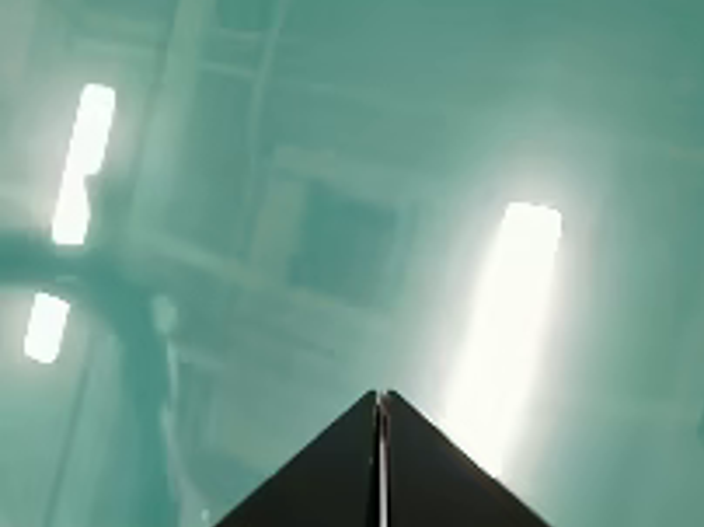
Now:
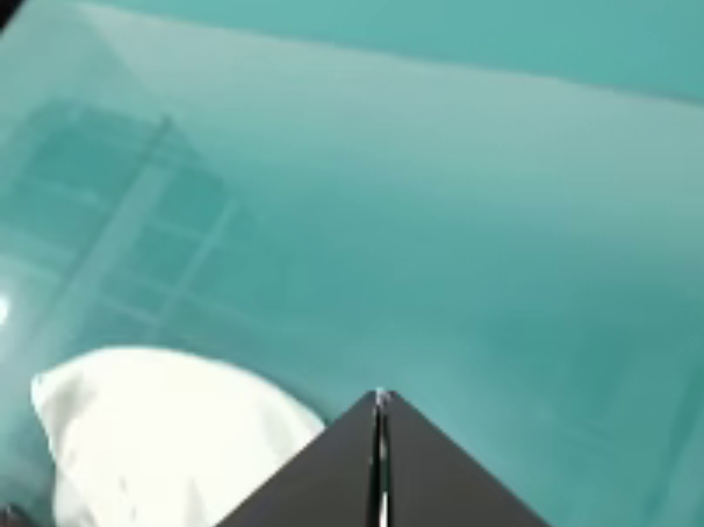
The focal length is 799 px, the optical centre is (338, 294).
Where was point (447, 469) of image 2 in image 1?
on the gripper
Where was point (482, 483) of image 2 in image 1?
on the gripper
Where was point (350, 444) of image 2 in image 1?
on the gripper
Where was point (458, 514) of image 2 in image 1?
on the gripper
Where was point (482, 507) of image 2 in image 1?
on the gripper
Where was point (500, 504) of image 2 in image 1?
on the gripper
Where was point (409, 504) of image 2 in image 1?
on the gripper
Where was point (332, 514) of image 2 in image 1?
on the gripper
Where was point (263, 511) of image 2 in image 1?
on the gripper
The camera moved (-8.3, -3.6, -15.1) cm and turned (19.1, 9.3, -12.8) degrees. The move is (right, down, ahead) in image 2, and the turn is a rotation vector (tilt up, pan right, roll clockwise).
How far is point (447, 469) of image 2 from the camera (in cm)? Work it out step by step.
Same point in image 1: it moves with the camera, so can't triangulate
Estimated depth ≈ 13.0 cm
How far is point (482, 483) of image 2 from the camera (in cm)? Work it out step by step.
Same point in image 1: it moves with the camera, so can't triangulate
Estimated depth ≈ 12.6 cm
